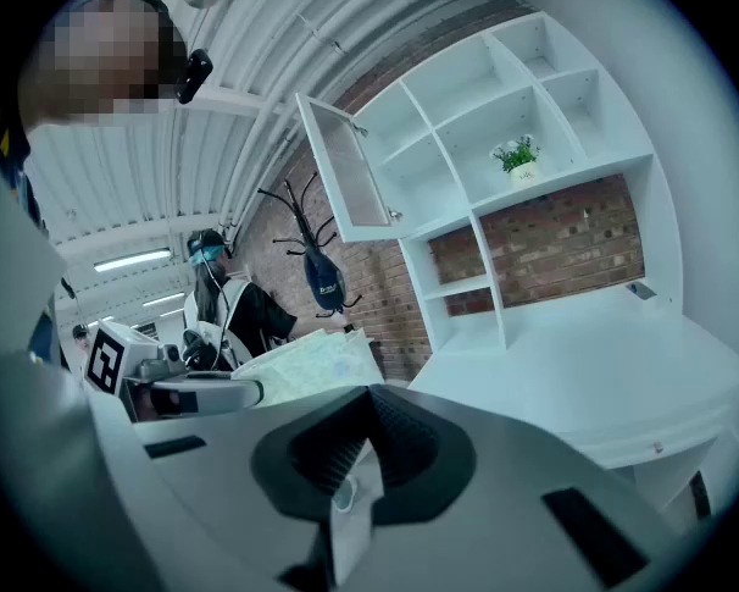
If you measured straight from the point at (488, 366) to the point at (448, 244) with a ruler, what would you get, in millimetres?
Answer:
621 millimetres
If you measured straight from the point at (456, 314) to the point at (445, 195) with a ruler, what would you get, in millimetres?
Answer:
615 millimetres
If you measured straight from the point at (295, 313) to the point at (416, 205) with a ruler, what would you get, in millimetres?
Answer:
1736 millimetres
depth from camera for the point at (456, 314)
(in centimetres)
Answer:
95.6 centimetres
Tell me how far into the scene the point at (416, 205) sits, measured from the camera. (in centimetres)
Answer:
85.8 centimetres
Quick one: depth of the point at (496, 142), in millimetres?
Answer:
545 millimetres
